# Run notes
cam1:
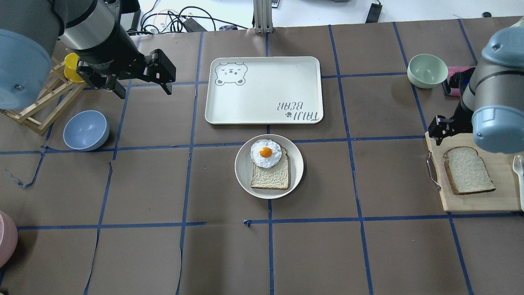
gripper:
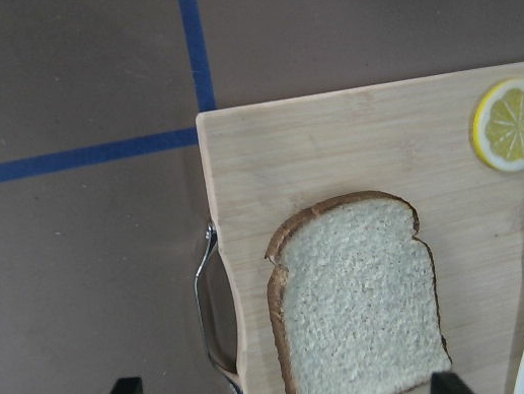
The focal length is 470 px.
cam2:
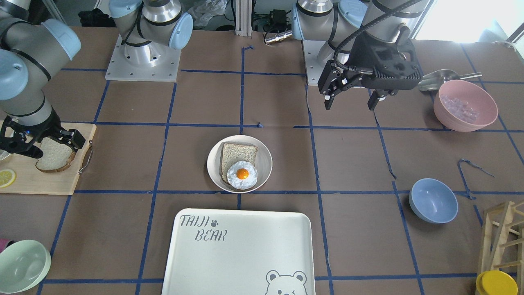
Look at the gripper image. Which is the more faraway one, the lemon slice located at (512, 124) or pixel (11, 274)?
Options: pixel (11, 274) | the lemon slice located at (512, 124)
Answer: the lemon slice located at (512, 124)
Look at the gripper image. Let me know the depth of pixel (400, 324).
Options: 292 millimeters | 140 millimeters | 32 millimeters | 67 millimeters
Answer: 292 millimeters
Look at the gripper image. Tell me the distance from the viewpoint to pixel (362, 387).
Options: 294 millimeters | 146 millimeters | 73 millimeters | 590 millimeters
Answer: 294 millimeters
